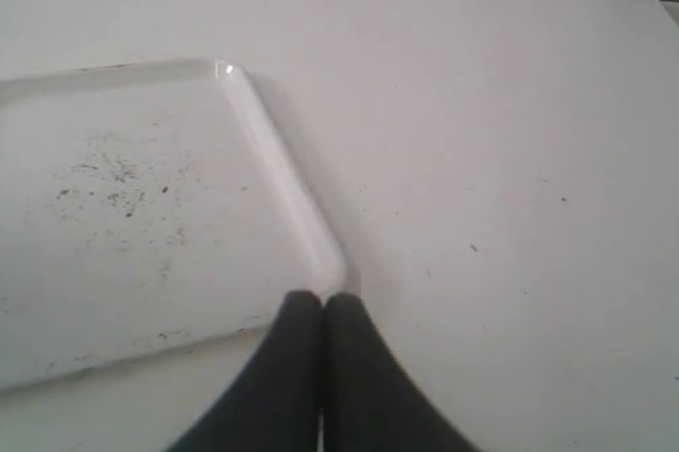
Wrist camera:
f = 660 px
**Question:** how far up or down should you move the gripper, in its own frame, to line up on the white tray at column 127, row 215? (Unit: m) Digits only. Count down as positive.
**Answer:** 0.087

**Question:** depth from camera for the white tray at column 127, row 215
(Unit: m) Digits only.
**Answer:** 0.377

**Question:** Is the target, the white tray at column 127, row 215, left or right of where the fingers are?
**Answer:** left

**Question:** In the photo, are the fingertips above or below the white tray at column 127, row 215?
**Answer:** below

